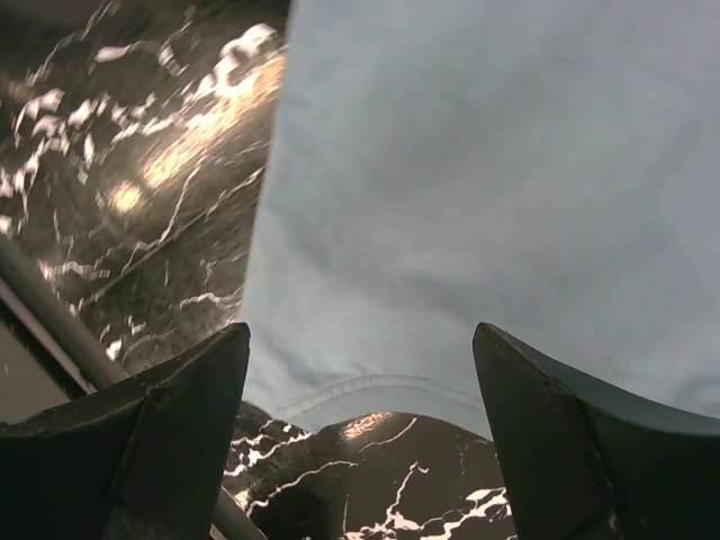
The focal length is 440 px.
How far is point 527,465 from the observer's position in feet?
0.333

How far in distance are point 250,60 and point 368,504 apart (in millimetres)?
284

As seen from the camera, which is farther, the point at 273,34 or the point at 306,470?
the point at 306,470

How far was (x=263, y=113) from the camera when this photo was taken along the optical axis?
24.4cm

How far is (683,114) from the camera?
23.1cm

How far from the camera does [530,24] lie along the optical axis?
0.226 m

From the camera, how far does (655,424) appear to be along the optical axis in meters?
0.065

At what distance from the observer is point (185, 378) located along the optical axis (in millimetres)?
96

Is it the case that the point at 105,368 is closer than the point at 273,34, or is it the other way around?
the point at 273,34

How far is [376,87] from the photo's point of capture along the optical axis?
238 mm

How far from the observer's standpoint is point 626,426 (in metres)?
0.064

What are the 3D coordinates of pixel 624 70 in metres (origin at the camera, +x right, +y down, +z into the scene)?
(0.136, -0.107, 0.228)

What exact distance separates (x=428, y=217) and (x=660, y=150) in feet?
0.426

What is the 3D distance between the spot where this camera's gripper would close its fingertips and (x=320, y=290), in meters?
0.118

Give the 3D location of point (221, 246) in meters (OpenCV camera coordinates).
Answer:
(-0.085, -0.017, 0.262)

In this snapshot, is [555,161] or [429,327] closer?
[555,161]

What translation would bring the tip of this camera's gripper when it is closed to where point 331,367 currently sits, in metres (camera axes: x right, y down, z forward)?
(-0.019, 0.038, 0.125)

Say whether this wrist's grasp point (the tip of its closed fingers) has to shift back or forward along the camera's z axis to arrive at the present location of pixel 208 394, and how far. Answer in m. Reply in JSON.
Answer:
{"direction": "back", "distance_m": 0.039}

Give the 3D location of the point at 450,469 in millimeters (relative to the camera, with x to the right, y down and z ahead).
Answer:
(56, 126, 284)

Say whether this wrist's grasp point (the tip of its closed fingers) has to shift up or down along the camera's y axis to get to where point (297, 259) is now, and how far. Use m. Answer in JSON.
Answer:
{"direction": "up", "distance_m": 0.029}

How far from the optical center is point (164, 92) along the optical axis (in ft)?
0.805

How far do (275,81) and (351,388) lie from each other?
185 millimetres

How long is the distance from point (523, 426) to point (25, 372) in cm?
32.0

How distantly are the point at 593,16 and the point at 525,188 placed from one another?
3.61 inches

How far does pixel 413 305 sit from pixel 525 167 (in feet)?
0.328
